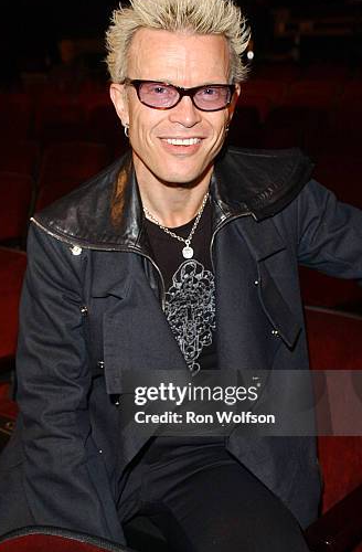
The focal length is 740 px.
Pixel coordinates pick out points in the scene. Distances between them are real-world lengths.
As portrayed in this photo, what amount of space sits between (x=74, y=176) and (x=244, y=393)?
7.40 ft

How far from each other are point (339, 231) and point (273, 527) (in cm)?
50

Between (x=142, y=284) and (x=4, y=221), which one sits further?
(x=4, y=221)

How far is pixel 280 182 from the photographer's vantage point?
1288 mm

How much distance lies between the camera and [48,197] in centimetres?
288

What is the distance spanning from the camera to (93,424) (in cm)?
129

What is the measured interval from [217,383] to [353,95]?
418 cm

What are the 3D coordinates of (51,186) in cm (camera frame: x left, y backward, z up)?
(51, -292, 35)

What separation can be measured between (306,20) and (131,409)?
10.2m

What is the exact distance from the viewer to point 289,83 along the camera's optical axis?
6.09 metres

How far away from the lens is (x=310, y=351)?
1.38 m

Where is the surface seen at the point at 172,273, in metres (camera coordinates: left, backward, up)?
(0.01, -1.25, 0.00)

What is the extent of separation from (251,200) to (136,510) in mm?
566

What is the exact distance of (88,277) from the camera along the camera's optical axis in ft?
3.95

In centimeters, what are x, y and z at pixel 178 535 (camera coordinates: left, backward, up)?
(0, -116, -41)

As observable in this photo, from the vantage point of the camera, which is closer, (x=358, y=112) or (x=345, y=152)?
(x=345, y=152)

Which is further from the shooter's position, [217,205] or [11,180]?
[11,180]

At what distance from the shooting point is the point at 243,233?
4.10 ft

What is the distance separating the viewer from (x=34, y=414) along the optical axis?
121cm

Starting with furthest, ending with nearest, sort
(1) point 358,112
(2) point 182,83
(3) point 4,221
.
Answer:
(1) point 358,112 → (3) point 4,221 → (2) point 182,83

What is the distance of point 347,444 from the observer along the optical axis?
1.31m

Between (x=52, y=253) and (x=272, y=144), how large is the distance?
2688 mm

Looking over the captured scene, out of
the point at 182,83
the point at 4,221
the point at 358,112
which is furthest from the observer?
the point at 358,112
